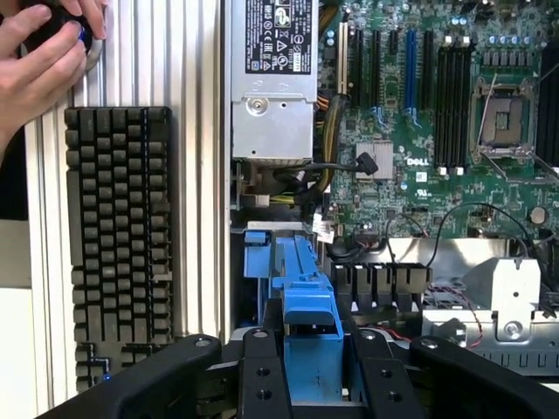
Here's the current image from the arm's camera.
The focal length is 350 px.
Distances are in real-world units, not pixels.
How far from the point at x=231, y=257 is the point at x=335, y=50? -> approximately 27.3 cm
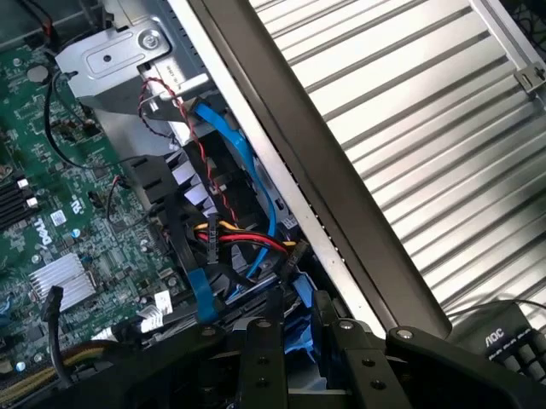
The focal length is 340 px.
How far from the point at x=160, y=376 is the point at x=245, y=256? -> approximately 16.4 cm
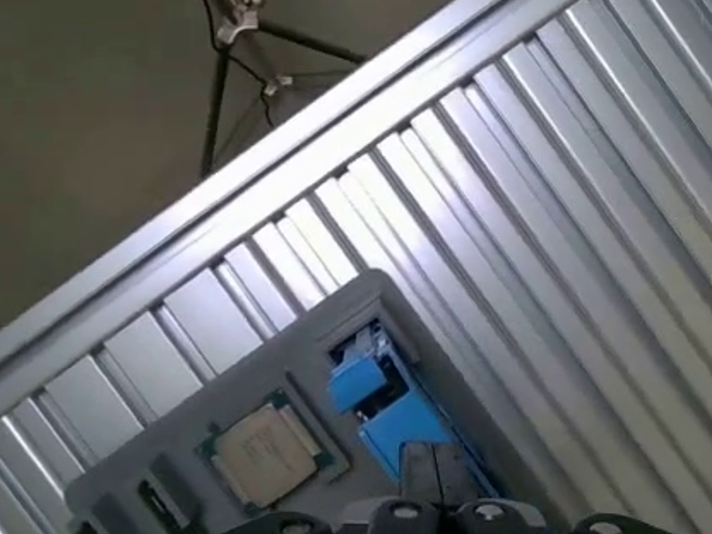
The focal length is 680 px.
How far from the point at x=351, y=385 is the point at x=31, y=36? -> approximately 126.9 cm
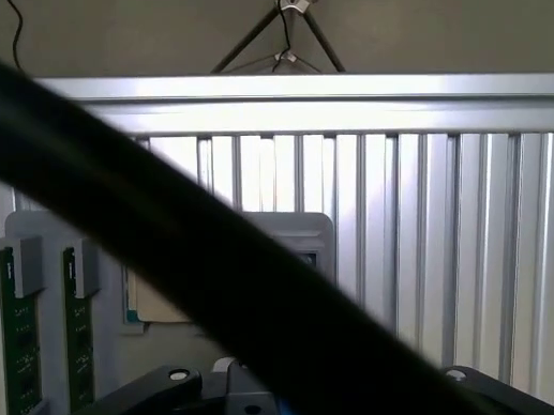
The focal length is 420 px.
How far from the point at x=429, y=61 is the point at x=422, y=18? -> approximately 11.3 cm
